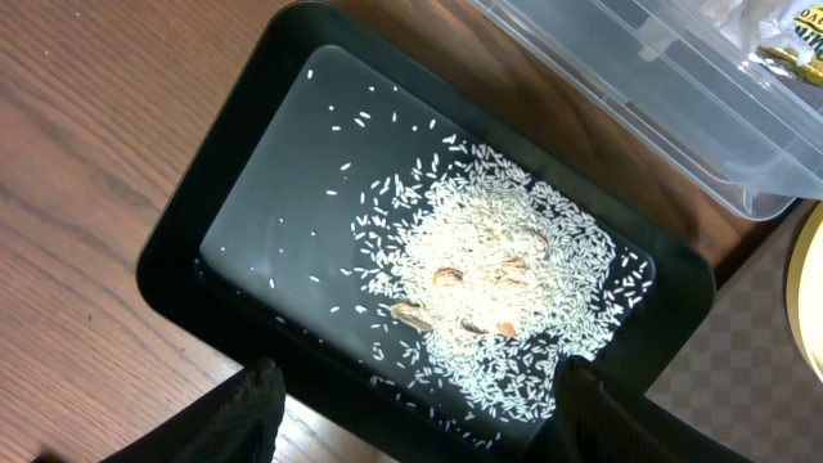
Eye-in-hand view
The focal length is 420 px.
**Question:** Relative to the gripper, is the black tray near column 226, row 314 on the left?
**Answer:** yep

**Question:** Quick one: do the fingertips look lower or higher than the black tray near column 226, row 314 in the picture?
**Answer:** lower

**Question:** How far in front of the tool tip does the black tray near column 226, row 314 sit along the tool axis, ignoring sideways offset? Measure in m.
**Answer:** about 0.139 metres

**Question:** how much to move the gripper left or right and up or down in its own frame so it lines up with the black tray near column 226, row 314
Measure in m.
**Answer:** left by 0.116 metres, down by 0.088 metres

